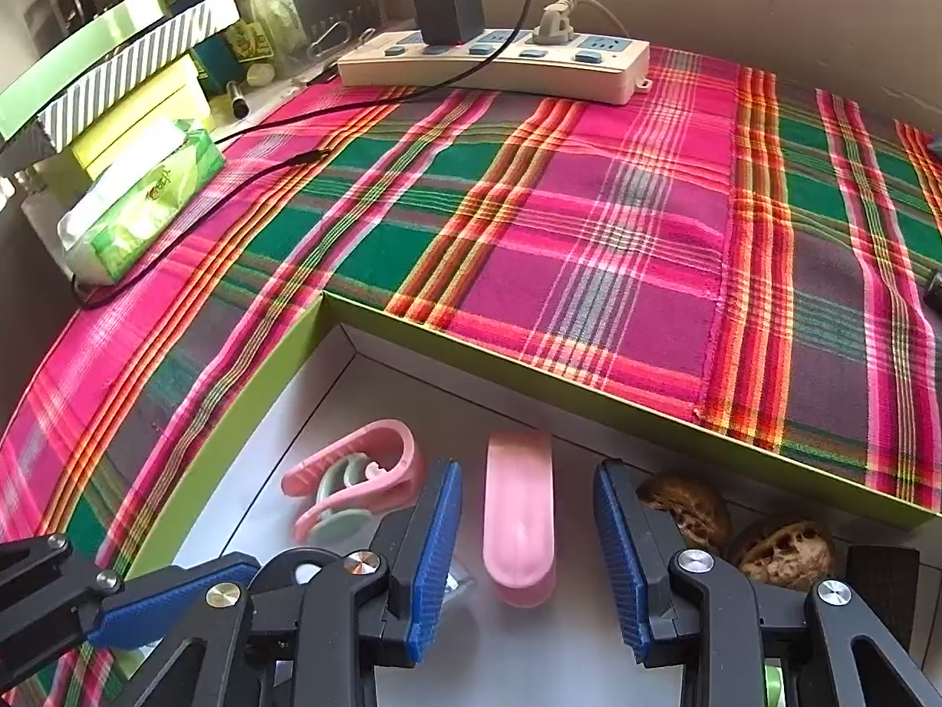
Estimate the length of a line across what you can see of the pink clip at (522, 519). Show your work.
Physical size ≈ 1.7 cm
Opposite edges: (484, 519), (553, 519)
Size in pixels = 553 - 484 = 69 px
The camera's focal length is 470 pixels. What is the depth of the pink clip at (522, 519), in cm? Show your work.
Distance from the camera = focal length · physical size / size in pixels = 470 · 1.7 / 69 = 11.6 cm
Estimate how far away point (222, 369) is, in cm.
17.9
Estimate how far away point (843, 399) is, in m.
0.14
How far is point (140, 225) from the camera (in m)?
0.23
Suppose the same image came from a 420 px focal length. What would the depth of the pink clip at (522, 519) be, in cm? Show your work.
Distance from the camera = focal length · physical size / size in pixels = 420 · 1.7 / 69 = 10.3 cm
